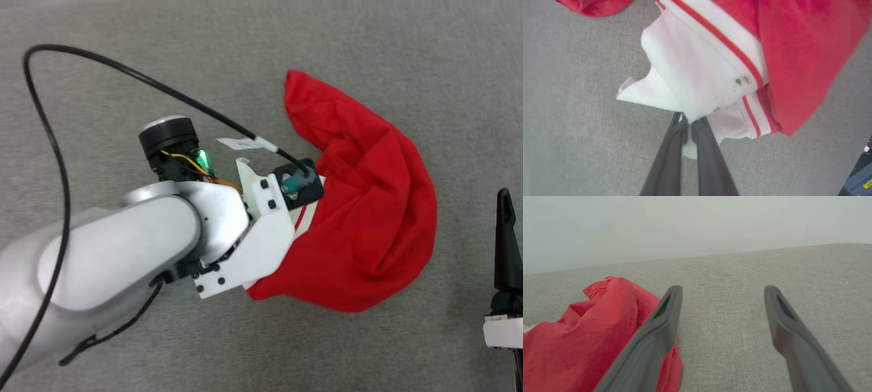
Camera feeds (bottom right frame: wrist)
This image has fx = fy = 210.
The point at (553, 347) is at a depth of 5.7 in.
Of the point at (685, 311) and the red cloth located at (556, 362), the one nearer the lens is the red cloth located at (556, 362).
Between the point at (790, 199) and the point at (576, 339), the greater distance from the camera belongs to the point at (790, 199).
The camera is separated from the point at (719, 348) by 8.1 in.
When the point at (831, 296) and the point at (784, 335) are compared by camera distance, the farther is the point at (831, 296).
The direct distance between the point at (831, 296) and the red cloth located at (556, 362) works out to 11.1 in.
